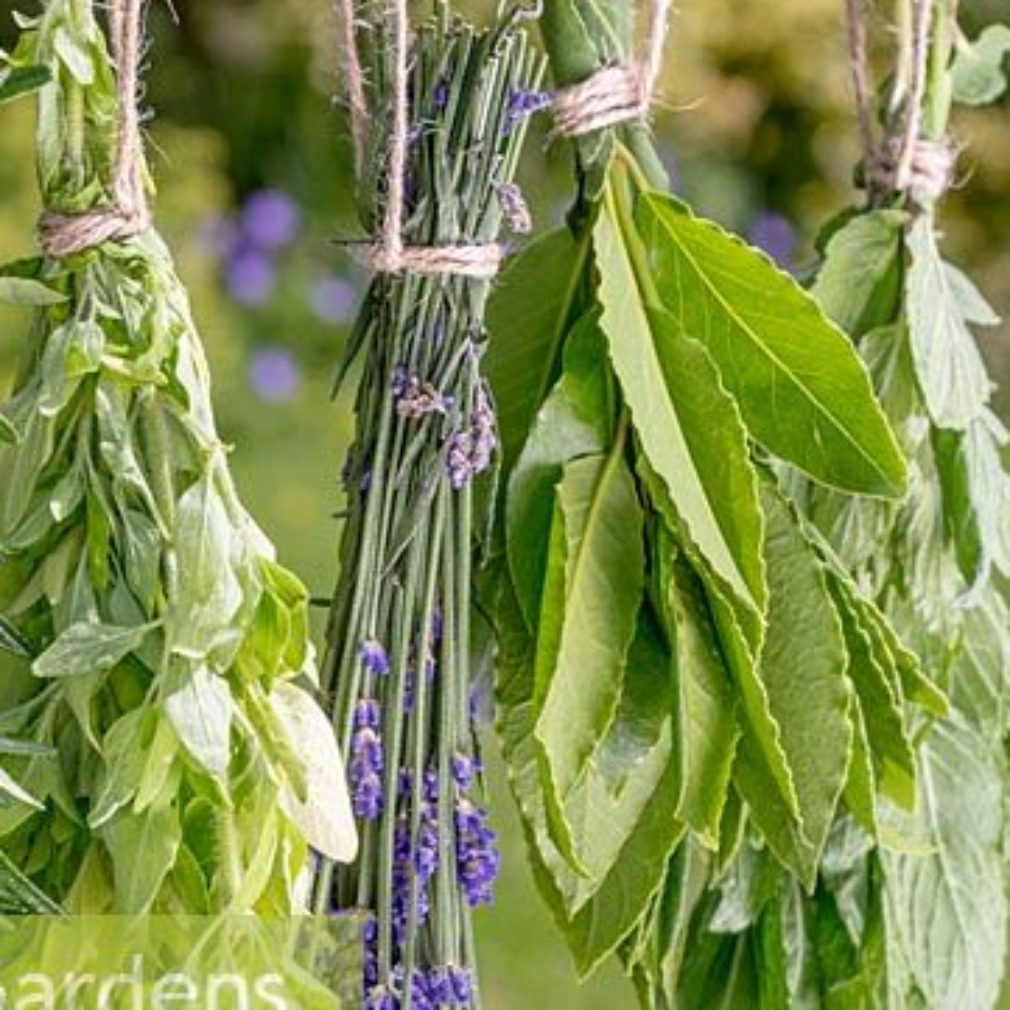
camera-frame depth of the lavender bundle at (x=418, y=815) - 78.1cm
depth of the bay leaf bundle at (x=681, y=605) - 78.2cm
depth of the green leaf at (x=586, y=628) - 77.4cm
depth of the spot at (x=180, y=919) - 75.3cm
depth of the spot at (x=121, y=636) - 73.7cm
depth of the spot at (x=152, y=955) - 75.0cm
